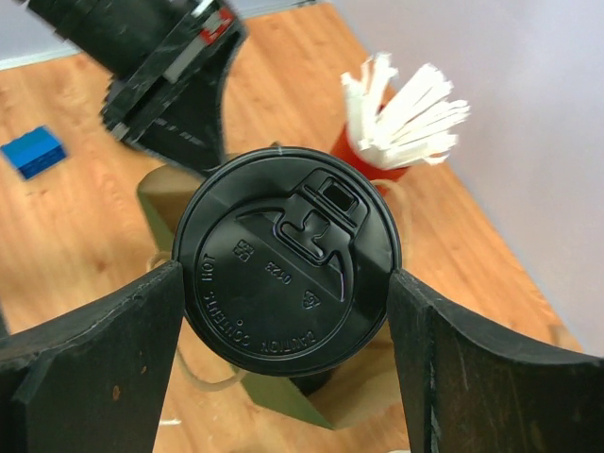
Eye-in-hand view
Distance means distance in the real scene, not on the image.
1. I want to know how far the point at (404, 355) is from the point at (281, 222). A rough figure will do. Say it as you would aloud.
Six centimetres
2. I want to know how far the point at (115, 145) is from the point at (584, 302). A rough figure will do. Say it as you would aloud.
Seventy-five centimetres
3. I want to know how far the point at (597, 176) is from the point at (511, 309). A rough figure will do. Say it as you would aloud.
Twenty-four centimetres
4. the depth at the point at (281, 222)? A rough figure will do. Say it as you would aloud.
Fifteen centimetres
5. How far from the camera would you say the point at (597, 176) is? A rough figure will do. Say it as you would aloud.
Fifty-four centimetres
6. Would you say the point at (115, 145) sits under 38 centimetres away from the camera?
No
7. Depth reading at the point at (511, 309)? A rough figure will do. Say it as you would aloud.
Sixty-five centimetres
